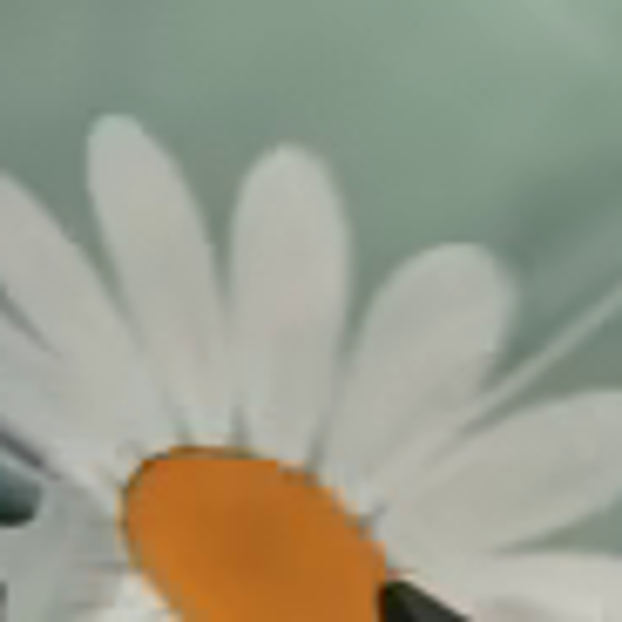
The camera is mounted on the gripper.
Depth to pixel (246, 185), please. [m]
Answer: 0.159 m
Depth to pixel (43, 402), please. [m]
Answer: 0.196 m
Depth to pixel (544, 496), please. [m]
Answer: 0.166 m
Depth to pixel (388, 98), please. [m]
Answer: 0.146 m
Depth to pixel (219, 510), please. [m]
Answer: 0.188 m
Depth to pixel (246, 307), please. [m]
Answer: 0.169 m
